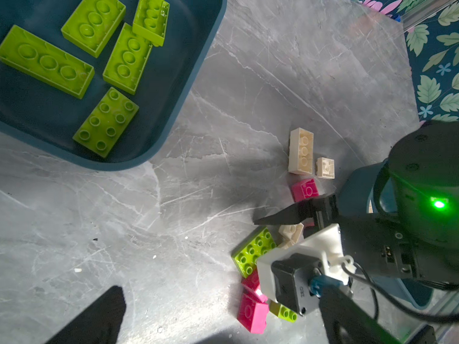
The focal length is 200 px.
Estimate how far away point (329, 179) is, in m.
0.367
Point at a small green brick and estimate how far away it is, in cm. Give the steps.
Position in the image: (245, 257)
Edges: (238, 267), (272, 236)
Size in the image = √((272 − 238)² + (267 − 236)²) = 46 px
Actual size ≈ 6.2 cm
Distance = focal length × actual size ÷ size in the image = 200 × 6.2 ÷ 46 = 27.0 cm
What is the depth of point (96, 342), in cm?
7.4
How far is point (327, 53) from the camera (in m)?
0.401
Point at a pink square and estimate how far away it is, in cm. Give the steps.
Position in the image: (253, 311)
Edges: (239, 310), (266, 316)
Size in the image = √((266 − 239)² + (316 − 310)²) = 28 px
Actual size ≈ 3.6 cm
Distance = focal length × actual size ÷ size in the image = 200 × 3.6 ÷ 28 = 25.7 cm
